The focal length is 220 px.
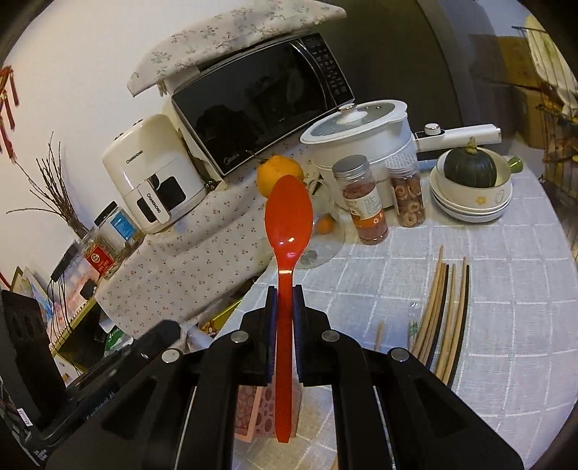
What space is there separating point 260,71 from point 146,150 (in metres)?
0.341

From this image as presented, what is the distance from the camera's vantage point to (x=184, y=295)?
1.971ft

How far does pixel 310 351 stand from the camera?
76 millimetres

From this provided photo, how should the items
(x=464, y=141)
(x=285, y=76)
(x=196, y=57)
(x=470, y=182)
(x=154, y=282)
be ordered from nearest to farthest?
(x=470, y=182), (x=464, y=141), (x=196, y=57), (x=285, y=76), (x=154, y=282)

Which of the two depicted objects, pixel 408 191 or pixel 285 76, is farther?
pixel 285 76

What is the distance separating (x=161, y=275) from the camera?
22.20 inches

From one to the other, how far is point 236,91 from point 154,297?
0.609 meters

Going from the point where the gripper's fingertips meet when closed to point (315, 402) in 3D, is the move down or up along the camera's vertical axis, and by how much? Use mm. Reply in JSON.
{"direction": "down", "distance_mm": 166}

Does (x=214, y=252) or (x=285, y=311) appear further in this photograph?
(x=214, y=252)

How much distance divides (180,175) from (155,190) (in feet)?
0.302

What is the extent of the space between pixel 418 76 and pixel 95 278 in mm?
1292

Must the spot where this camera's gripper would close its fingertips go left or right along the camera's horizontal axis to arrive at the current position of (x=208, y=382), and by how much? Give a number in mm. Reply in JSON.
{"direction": "left", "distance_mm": 25}

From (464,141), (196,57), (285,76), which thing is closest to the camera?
(464,141)

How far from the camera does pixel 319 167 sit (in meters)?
0.423

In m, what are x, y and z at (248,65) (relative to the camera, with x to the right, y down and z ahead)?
(-0.088, -0.413, 0.408)

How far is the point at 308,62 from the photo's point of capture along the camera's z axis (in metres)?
0.442

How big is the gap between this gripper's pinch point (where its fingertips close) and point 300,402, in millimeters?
197

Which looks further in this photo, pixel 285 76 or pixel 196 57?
pixel 285 76

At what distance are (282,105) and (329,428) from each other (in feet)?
2.073

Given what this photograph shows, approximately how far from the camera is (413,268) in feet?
0.965

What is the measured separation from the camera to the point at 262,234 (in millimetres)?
635

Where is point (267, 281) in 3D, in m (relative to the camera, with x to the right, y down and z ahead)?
(-0.036, 0.084, 0.435)

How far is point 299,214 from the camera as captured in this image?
135mm

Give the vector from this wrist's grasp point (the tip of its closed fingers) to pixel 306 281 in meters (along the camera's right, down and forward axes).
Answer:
(0.037, 0.038, 0.258)

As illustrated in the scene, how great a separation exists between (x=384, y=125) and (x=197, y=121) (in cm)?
38.8

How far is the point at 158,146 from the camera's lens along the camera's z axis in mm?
469

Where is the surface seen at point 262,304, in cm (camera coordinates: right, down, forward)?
(-4.2, 11.9, 39.3)
